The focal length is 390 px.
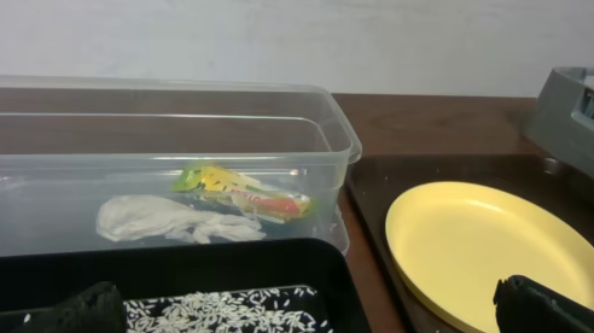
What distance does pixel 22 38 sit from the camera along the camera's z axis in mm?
505

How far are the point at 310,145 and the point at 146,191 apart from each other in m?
0.171

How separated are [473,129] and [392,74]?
154 millimetres

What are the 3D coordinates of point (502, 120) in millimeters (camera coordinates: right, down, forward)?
(327, -74, 611)

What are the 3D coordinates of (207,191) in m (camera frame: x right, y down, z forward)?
(-0.061, 0.017, 0.271)

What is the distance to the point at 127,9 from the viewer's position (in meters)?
0.510

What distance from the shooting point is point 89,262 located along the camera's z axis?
255 mm

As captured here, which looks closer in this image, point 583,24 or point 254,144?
point 254,144

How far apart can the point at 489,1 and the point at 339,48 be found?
0.248 m

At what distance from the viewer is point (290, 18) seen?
0.555 metres

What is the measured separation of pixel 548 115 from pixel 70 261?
581 mm

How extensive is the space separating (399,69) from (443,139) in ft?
0.515

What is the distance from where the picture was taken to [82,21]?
0.508 meters

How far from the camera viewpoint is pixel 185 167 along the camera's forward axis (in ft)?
0.845

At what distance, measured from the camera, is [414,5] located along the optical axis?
57.8cm

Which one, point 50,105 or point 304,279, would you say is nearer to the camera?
point 304,279

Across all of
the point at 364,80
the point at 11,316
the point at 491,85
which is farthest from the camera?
the point at 491,85

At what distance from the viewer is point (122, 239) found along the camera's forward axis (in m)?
0.297

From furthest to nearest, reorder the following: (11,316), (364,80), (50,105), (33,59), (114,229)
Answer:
(364,80), (33,59), (50,105), (114,229), (11,316)

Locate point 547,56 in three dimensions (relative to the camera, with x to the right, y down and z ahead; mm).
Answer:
(439, -194, 668)

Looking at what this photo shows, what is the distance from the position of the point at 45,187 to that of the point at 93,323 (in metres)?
0.198

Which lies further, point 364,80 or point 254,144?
point 364,80

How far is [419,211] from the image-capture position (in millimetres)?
372
